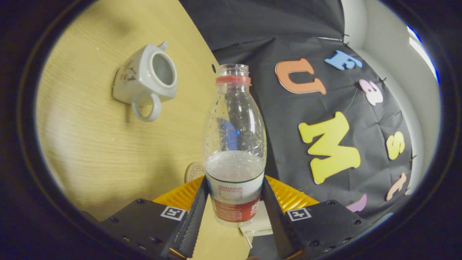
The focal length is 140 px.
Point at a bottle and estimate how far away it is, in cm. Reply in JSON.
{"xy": [235, 134], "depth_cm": 9.7}
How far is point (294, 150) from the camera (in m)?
0.561
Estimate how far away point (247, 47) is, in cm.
101.0
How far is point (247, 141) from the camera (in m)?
0.098
